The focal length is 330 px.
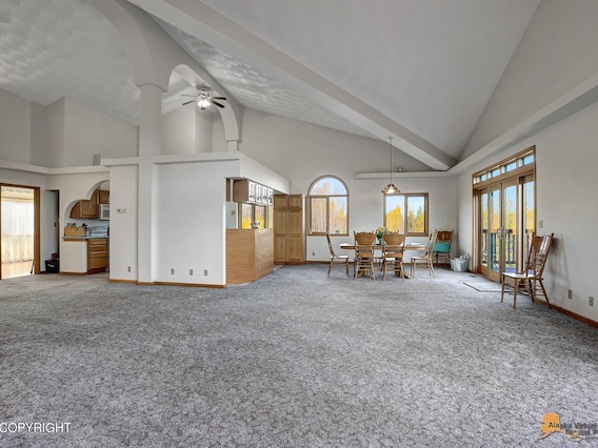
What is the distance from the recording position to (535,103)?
5.03 meters

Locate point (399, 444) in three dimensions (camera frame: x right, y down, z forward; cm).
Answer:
(53, 117, 176)

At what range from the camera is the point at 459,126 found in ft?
24.6

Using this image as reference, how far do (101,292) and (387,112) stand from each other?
6530 mm

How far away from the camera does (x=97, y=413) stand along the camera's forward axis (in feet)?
6.64

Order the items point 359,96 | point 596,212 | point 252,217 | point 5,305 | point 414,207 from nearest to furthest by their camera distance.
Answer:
1. point 596,212
2. point 5,305
3. point 359,96
4. point 252,217
5. point 414,207

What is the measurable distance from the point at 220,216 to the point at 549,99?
5496 millimetres

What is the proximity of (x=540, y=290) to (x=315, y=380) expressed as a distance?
177 inches

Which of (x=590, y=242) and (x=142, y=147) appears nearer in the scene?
(x=590, y=242)

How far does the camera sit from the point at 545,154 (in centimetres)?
492

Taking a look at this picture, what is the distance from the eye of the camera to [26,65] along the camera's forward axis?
6.92m

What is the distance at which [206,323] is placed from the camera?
3947mm

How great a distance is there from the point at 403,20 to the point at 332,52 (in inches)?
45.2

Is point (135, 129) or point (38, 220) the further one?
point (135, 129)

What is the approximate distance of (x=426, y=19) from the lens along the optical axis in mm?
4612

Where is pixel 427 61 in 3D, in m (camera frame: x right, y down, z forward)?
(2.10, -2.66, 5.42)

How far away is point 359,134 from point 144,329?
8141 mm

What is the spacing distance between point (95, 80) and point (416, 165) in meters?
8.87

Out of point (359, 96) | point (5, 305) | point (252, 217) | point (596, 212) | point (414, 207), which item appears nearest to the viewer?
point (596, 212)

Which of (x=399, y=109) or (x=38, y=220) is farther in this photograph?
(x=38, y=220)

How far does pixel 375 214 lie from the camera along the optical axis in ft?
32.8

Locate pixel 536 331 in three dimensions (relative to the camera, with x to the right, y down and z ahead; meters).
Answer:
(2.62, 1.19, 3.69)

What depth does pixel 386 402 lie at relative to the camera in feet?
7.13
